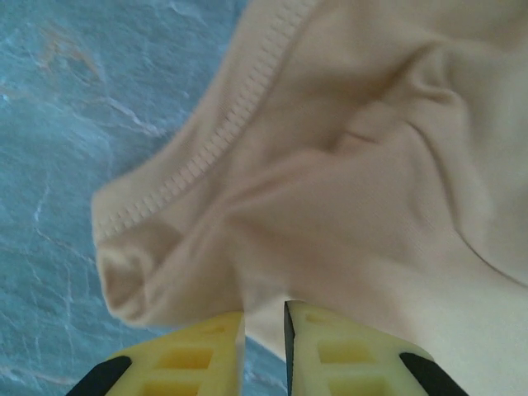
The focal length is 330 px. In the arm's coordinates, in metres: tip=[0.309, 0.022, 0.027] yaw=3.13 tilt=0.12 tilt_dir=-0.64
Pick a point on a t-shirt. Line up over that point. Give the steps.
T-shirt: at (355, 165)
Spot straight below the gripper: (266, 299)
Gap right in the image ≈ 0.023 m
Gap up in the image ≈ 0.043 m
Image right, in the arm's axes = (cos(yaw), sin(yaw)) = (cos(3.13), sin(3.13)) = (-1.000, 0.012)
Image up, in the arm's axes = (-sin(yaw), cos(yaw)) = (-0.012, -1.000)
Move = gap right × image right + gap up × image up = 0.023 × (-1.000, 0.012) + 0.043 × (-0.012, -1.000) = (-0.024, -0.043) m
New position = tip + move = (0.309, 0.022) + (-0.024, -0.043) = (0.285, -0.021) m
Distance to move = √((-0.024)² + (-0.043)²) = 0.049 m
Lined up before moving (within 0.02 m)? 0.049 ≥ 0.02, so no
